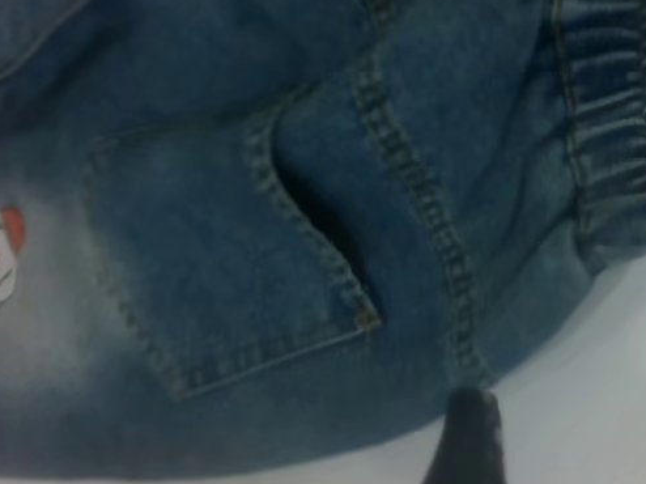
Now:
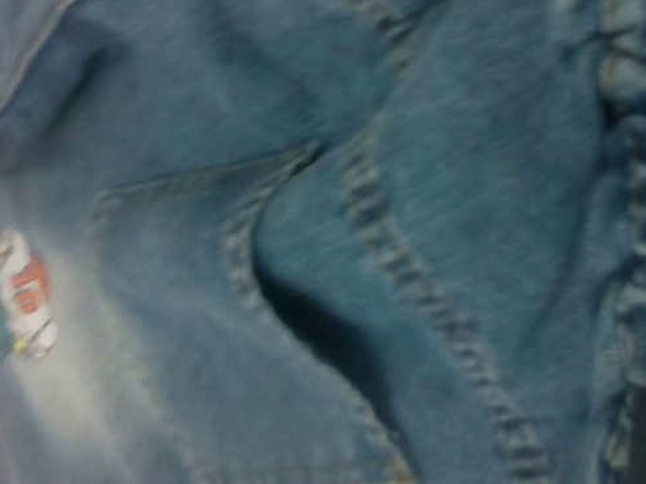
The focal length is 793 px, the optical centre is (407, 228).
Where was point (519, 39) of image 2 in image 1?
out of view
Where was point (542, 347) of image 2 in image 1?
[483, 189]
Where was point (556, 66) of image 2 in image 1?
[497, 2]
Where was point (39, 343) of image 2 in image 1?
[6, 292]
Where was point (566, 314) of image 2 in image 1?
[500, 164]
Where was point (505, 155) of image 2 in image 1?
[465, 59]
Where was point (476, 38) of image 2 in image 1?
out of view
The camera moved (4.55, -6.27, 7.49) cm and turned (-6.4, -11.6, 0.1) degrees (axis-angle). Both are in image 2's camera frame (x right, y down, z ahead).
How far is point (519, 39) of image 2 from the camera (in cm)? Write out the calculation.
Match in image 1: out of view, so can't triangulate
Estimated depth ≈ 14.3 cm
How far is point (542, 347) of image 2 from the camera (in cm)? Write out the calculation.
Match in image 1: (483, 189)
Lens distortion: small
Corrected for the turn = (483, 189) rotated by (6.4, 11.6, -0.1) degrees = (653, 95)
Disparity in y = 95 - 347 = -252 px
Pixels from centre = 95 - 228 = -133 px
Depth = (focal length × move down - pixels from centre × move ahead) / disparity = (793 × (-6.27) - (-133) × 7.49) / (-252) = (-4972.11 - (-996.17)) / (-252) = -3975.94 / (-252) = 15.8 cm
